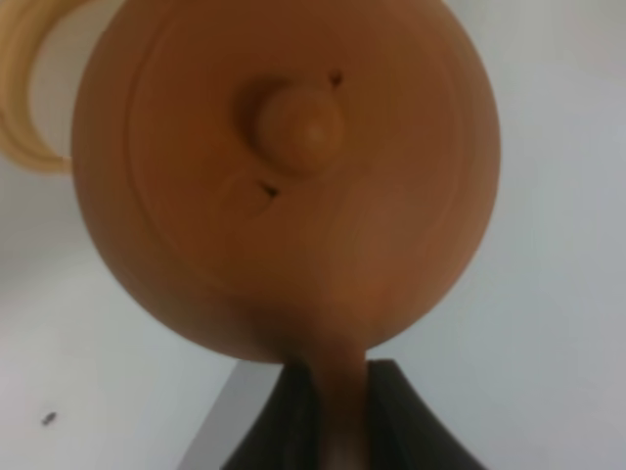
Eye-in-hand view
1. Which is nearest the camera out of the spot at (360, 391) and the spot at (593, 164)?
the spot at (360, 391)
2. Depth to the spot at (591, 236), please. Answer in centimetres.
43.7 cm
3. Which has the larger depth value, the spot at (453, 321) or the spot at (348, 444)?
the spot at (453, 321)
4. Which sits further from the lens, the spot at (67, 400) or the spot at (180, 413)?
the spot at (180, 413)
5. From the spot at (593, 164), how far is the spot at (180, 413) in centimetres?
33.8 cm
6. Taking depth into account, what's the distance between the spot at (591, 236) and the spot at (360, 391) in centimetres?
38.2 cm
